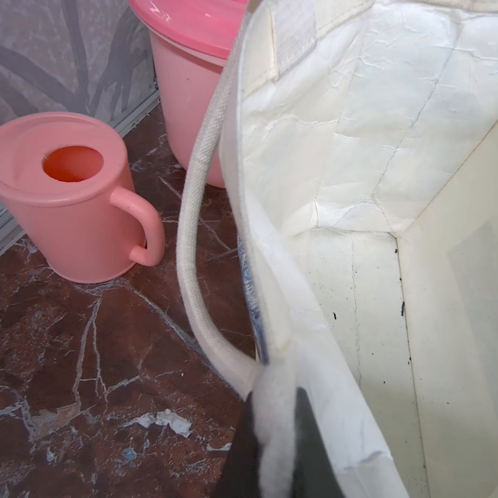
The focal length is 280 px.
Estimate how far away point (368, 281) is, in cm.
32.0
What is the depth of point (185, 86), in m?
0.269
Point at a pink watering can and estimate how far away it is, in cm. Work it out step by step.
Position in the image: (52, 161)
Edges: (2, 200), (88, 117)
Apparent size = √((88 - 2)² + (200 - 117)²) = 120 px
True size ≈ 9.1 cm
Depth = focal length · true size / apparent size = 280 · 9.1 / 120 = 21.2 cm
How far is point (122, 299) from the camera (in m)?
0.284
